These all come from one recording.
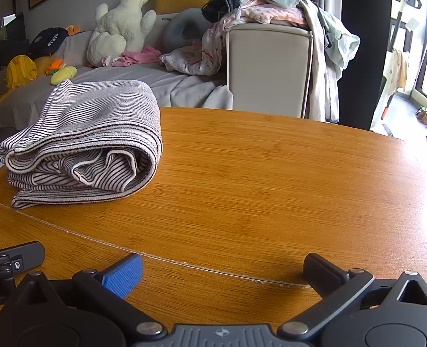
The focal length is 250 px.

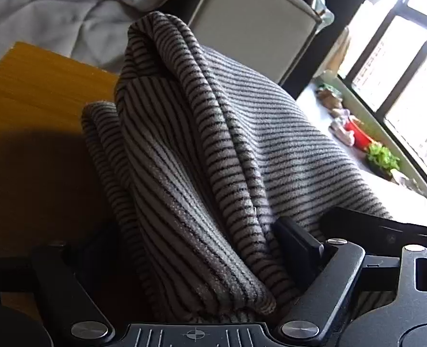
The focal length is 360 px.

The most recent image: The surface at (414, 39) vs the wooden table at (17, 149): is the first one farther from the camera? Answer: Yes
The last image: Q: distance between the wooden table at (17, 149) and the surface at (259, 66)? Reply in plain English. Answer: Looks like 60.7 centimeters.
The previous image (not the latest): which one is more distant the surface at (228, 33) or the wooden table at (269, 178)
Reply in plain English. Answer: The farther one is the surface at (228, 33).
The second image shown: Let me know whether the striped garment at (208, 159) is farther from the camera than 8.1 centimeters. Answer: Yes
